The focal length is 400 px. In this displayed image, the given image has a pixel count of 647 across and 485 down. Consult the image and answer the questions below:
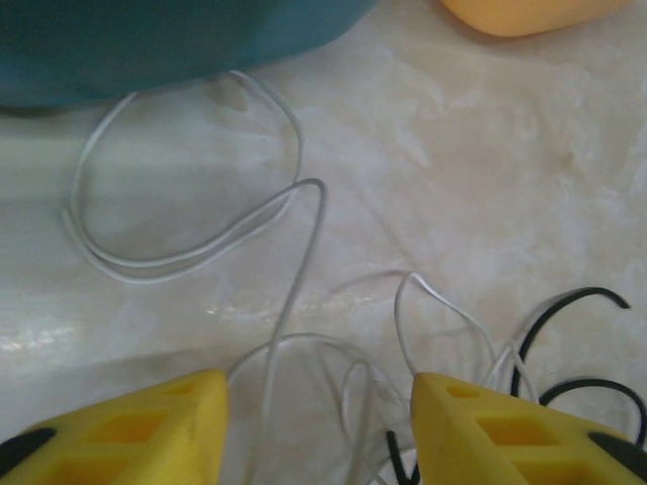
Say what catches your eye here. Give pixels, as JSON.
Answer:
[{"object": "black strand", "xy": [566, 303]}]

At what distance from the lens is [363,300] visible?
0.430ft

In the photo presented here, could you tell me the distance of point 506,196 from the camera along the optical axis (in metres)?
0.163

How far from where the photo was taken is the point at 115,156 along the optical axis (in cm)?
10.5

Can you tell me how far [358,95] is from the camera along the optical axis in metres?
0.138

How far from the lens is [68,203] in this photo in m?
0.100

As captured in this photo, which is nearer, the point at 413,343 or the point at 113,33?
the point at 113,33

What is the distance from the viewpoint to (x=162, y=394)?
0.254 feet

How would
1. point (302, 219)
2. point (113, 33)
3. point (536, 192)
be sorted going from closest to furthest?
point (113, 33) < point (302, 219) < point (536, 192)

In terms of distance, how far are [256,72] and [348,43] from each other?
3.7 centimetres

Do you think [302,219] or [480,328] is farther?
[480,328]

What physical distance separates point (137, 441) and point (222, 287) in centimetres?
4.7

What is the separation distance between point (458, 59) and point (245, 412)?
0.500 feet

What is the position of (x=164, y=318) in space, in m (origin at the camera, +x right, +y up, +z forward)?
(-0.041, -0.020, 0.106)

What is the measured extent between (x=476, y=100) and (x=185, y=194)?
0.400 feet

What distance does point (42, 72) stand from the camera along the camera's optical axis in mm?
71

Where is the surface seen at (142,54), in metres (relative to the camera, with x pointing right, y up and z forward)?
(-0.033, 0.037, 0.075)

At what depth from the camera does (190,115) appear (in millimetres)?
114
